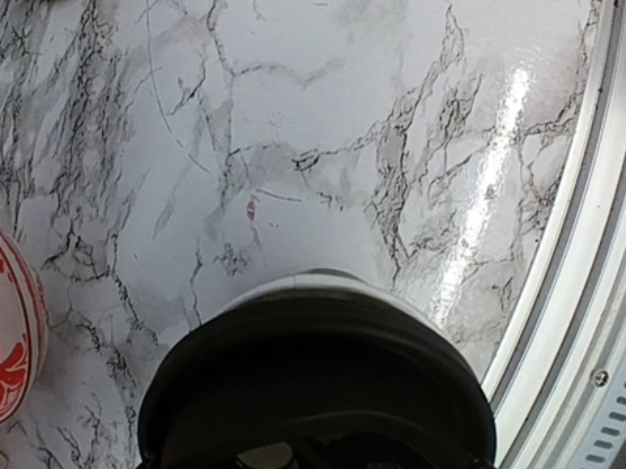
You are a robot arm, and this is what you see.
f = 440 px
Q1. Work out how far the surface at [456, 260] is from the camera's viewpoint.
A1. around 214 millimeters

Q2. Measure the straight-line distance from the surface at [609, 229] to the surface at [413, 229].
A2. around 119 millimeters

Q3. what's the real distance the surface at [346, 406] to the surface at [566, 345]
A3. around 202 millimeters

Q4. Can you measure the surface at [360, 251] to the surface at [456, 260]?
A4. around 50 millimeters

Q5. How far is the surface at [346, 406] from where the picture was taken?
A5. around 73 millimeters

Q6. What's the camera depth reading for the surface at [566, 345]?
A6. around 217 millimeters

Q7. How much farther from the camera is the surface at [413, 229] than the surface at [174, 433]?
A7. around 131 millimeters

